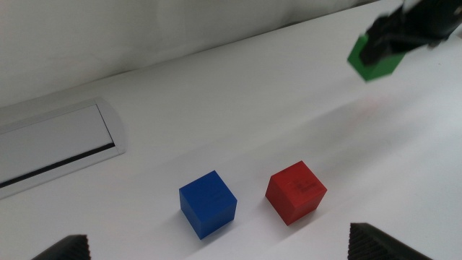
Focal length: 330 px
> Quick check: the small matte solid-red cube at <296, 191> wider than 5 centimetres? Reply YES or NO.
YES.
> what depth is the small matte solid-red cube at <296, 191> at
~37.1 centimetres.
